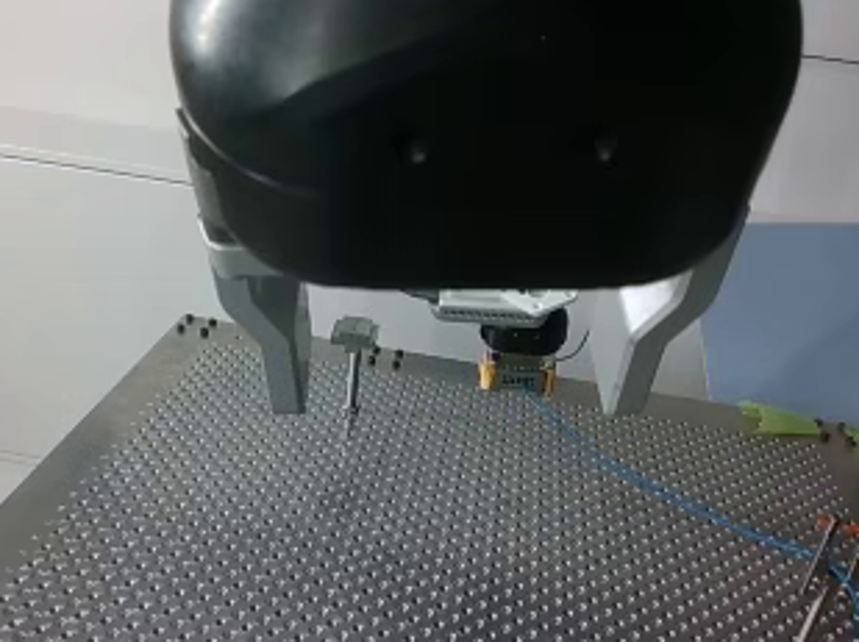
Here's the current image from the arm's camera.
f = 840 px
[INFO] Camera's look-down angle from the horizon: 27°
